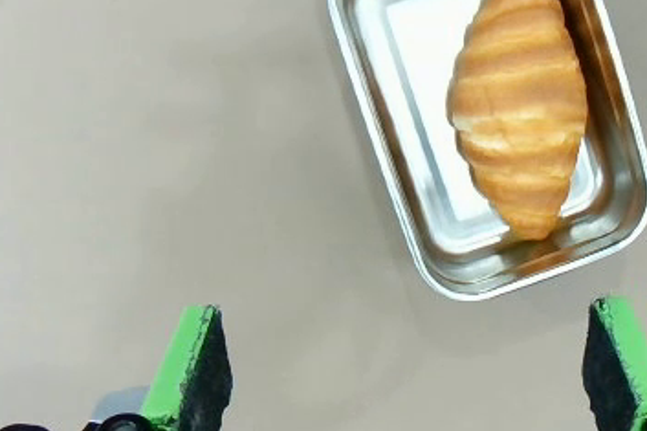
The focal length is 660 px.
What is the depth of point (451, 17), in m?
0.359
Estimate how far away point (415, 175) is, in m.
0.367
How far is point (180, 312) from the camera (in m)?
0.375
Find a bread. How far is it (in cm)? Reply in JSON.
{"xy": [517, 107], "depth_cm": 32.1}
